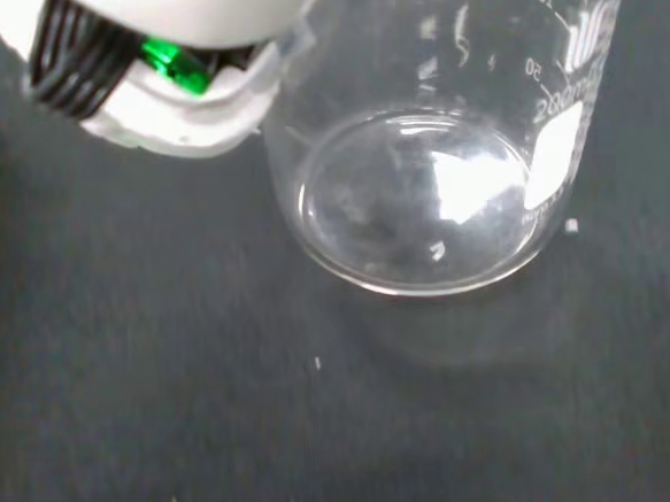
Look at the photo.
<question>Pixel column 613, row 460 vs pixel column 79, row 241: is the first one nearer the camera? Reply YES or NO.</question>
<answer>YES.</answer>
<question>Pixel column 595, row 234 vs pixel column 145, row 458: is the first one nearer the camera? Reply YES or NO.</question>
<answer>NO.</answer>
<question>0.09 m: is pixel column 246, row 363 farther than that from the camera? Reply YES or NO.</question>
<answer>YES.</answer>
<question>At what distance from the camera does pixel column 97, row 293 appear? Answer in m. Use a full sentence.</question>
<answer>From the lens, pixel column 97, row 293 is about 0.167 m away.</answer>
